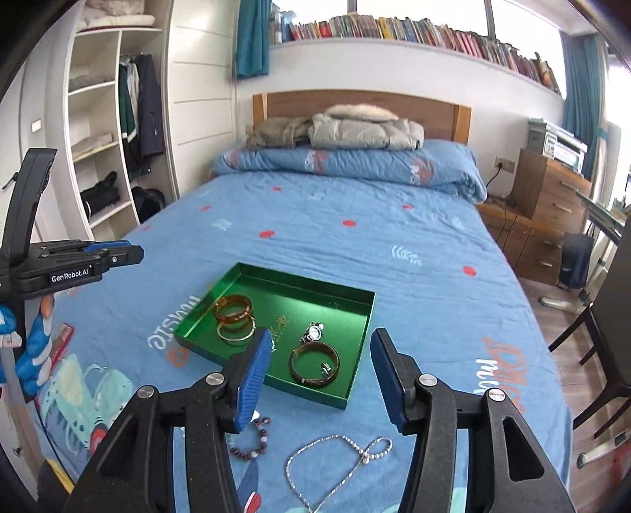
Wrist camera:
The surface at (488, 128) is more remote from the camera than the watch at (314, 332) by 784 millimetres.
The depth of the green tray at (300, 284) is 482 millimetres.
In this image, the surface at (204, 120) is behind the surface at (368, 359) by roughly 1010 millimetres.
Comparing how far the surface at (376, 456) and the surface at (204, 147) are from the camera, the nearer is the surface at (376, 456).
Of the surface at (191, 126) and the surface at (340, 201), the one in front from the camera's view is the surface at (340, 201).
